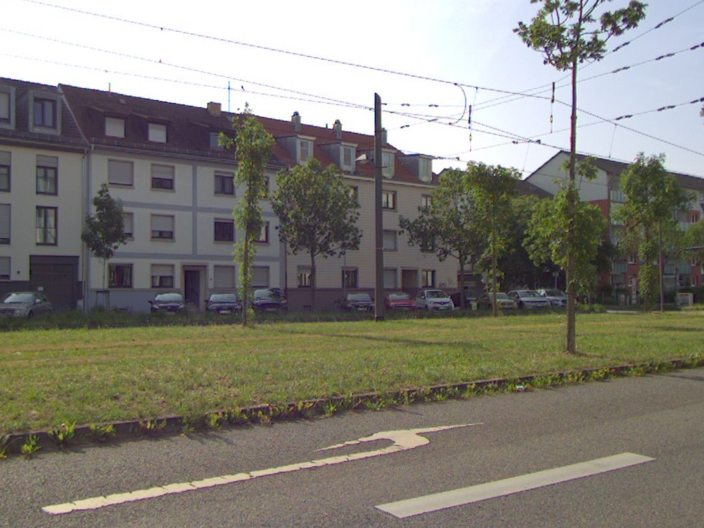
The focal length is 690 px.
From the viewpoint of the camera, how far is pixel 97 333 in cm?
1600

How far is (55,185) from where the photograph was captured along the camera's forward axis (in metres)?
37.8

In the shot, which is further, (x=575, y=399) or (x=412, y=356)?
(x=412, y=356)

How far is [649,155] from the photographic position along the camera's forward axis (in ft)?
129

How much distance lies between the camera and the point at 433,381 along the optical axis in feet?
30.3

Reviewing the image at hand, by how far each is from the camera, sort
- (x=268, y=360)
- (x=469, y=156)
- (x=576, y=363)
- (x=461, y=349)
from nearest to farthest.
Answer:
(x=268, y=360) → (x=576, y=363) → (x=461, y=349) → (x=469, y=156)

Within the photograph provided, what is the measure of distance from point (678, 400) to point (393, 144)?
5417 centimetres

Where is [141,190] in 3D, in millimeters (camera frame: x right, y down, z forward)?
(-13093, -4399, 41431)

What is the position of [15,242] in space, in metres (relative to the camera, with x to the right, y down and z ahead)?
(-18.67, -1.15, 36.11)

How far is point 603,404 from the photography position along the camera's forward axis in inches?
344

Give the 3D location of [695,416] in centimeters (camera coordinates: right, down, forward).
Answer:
(368, 160, 811)

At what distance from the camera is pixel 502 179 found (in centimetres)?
3000

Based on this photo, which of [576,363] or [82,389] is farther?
[576,363]

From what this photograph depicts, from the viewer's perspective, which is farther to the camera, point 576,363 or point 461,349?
point 461,349

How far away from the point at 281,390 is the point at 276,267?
41.0 meters

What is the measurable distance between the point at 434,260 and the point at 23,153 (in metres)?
34.8

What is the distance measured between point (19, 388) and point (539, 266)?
68.6m

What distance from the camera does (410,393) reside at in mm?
8779

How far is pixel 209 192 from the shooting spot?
44.9m

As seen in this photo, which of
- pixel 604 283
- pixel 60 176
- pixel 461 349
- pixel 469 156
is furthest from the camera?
pixel 604 283

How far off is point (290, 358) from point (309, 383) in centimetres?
231

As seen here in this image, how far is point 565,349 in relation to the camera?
13110mm

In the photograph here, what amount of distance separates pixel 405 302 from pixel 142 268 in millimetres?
16061
